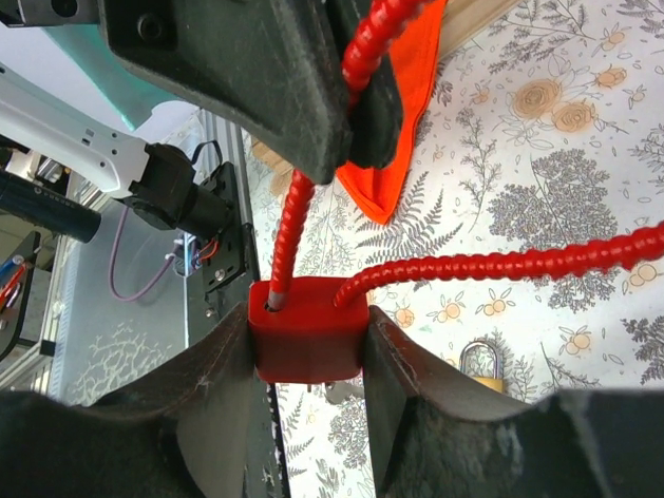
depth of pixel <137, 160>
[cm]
49 centimeters, roughly.
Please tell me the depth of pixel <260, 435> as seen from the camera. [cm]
Maybe 44 centimeters.
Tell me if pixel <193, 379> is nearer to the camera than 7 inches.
yes
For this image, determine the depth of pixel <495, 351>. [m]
Looks like 0.34 meters.
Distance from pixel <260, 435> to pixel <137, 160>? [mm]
That's roughly 319 millimeters.
